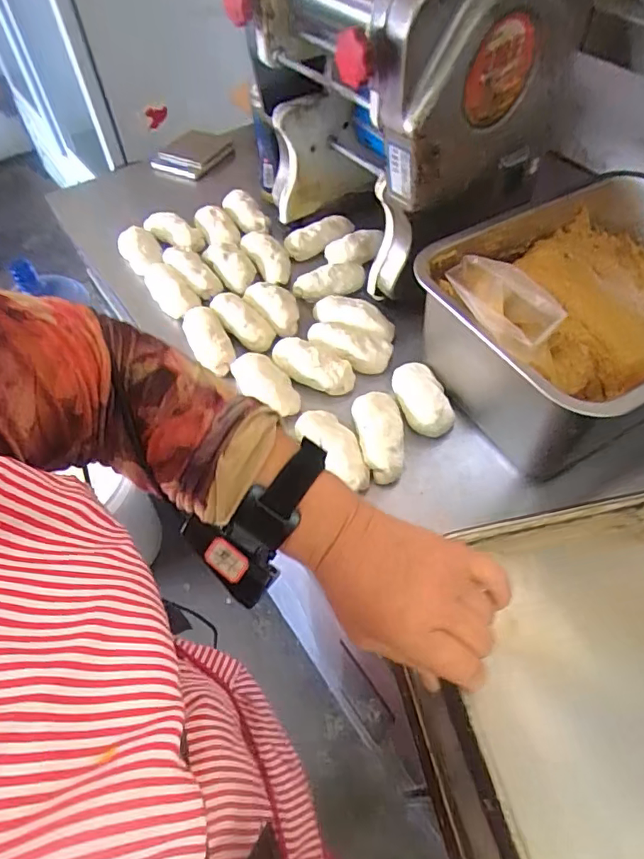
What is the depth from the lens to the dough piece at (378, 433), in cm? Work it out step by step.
Opposite edges: (370, 391), (396, 483)
True size across the view ≈ 10.5 cm
Apparent size = √((396 − 370)² + (483 − 391)²) = 96 px
Focal length ≈ 530 px
Distance from the camera = focal length × true size / apparent size = 530 × 10.5 / 96 = 58.0 cm
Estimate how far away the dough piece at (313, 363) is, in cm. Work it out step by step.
Opposite edges: (272, 350), (354, 383)
True size across the view ≈ 10.9 cm
Apparent size = √((354 − 272)² + (383 − 350)²) = 88 px
Distance from the camera = focal length × true size / apparent size = 530 × 10.9 / 88 = 65.6 cm
